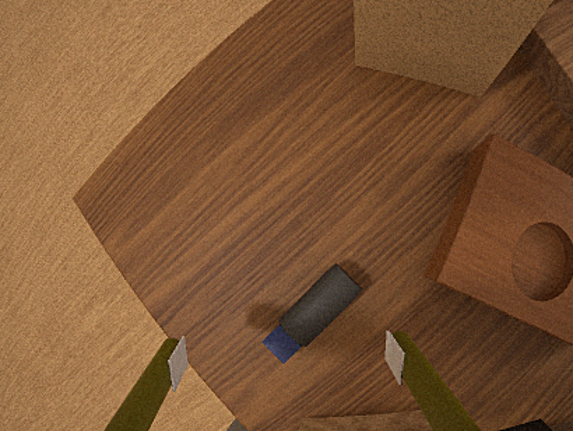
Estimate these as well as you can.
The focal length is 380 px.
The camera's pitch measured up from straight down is 11°.
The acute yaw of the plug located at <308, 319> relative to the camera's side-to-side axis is 46°.
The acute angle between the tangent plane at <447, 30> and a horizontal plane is 90°.
